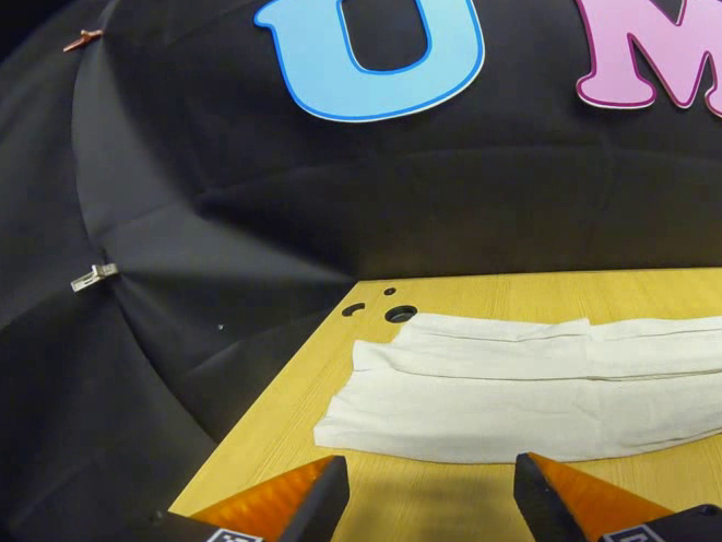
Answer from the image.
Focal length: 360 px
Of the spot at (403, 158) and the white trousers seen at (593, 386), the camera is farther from the spot at (403, 158).
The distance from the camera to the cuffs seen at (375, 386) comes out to 41 cm.
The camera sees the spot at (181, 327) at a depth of 70 cm.
